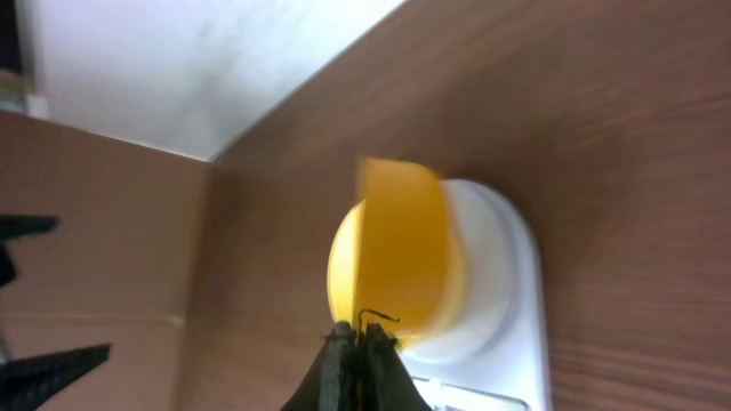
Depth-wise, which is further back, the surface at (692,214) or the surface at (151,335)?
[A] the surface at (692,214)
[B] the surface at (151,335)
B
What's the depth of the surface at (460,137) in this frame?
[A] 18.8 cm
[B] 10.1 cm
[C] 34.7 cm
C
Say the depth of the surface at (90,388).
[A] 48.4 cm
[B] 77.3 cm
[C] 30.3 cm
B
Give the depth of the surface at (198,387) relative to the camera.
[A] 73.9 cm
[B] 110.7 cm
A
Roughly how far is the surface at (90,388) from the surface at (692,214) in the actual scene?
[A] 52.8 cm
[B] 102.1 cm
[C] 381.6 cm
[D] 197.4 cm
B
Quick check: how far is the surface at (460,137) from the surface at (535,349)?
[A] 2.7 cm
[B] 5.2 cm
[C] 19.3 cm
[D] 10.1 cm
C
